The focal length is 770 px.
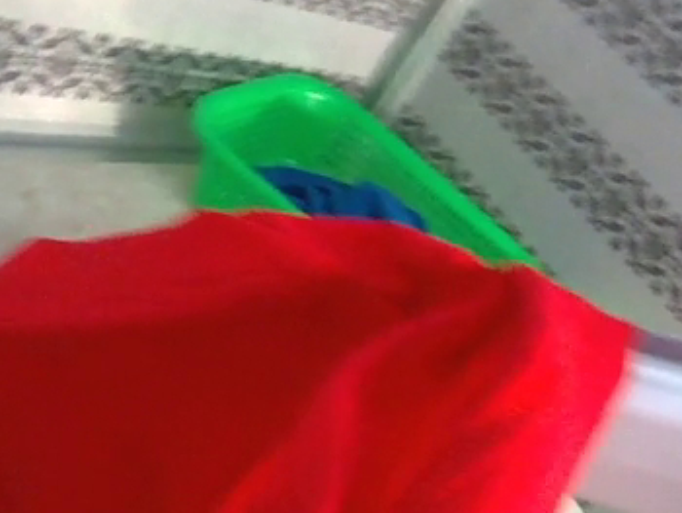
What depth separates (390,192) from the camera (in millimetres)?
863

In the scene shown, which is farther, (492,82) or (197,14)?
(492,82)

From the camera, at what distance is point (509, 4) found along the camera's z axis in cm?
84.5

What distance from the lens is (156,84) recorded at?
0.760 m

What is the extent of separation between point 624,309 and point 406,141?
33.1cm

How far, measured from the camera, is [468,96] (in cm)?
88.7

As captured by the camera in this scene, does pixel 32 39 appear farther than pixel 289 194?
No

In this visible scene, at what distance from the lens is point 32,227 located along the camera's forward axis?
2.031ft

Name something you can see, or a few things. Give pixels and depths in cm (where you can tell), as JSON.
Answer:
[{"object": "basket", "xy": [289, 127], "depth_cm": 85.1}, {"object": "blue garment", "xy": [332, 201], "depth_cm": 75.4}, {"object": "t-shirt", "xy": [191, 404]}]

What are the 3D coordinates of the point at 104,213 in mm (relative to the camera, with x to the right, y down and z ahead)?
(-210, -38, 678)

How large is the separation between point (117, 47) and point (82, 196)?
0.140 m

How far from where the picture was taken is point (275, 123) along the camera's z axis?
0.833m

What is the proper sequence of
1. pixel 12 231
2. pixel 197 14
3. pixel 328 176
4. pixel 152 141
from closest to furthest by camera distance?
pixel 12 231 → pixel 197 14 → pixel 152 141 → pixel 328 176

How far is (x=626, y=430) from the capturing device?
0.795ft

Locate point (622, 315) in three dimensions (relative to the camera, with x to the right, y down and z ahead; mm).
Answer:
(284, 60, 780)

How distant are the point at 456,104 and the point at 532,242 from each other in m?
0.185

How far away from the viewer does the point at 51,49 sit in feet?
2.180
